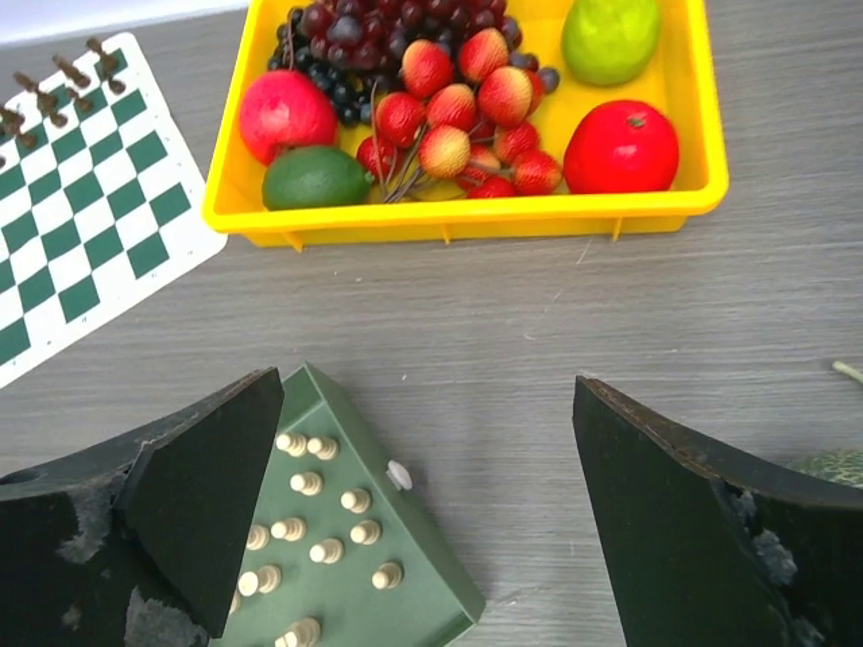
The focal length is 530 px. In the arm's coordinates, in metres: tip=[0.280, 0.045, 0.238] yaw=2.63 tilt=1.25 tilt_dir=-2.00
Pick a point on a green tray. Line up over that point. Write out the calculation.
Green tray: pixel (436, 603)
Going straight down, the gripper lands at: (502, 468)
Error right in the image: about -0.044 m
Error up in the image: about -0.082 m
Image right, in the arm's axes = (cos(yaw), sin(yaw)) = (cos(2.63), sin(2.63)) = (-0.872, 0.490)
Image up, in the arm's axes = (-sin(yaw), cos(yaw)) = (-0.490, -0.872)
Move = error right * image right + error up * image up = -0.044 * (-0.872, 0.490) + (-0.082) * (-0.490, -0.872) = (0.079, 0.050) m
New position = tip + move = (0.280, 0.045) + (0.079, 0.050) = (0.359, 0.095) m
Distance to move = sqrt(0.079^2 + 0.050^2) = 0.093 m
Already lined up (within 0.02 m)? 0.093 >= 0.02, so no
